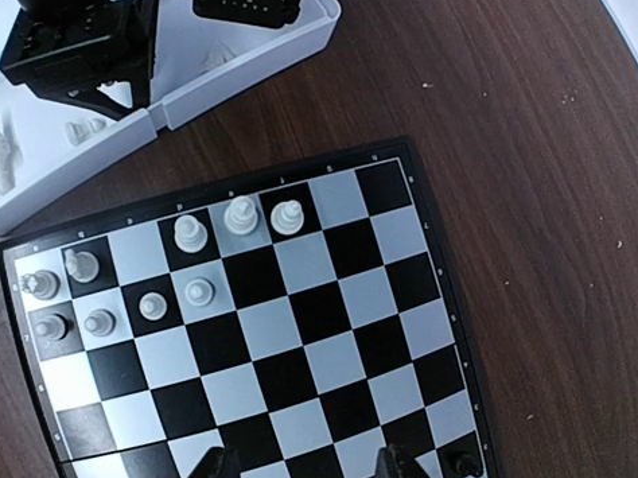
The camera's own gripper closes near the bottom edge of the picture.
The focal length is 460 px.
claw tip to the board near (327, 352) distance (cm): 18
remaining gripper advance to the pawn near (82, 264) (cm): 15
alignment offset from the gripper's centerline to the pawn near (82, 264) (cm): left by 12 and down by 3
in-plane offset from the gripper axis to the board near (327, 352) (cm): right by 1 and down by 9
